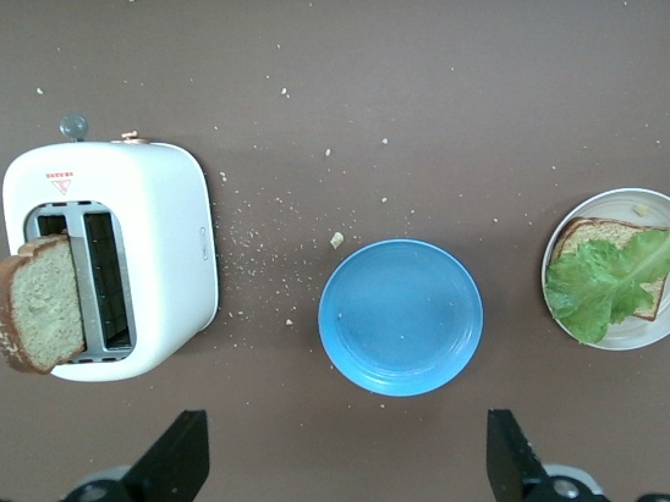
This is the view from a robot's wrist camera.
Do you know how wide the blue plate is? 19.7 centimetres.
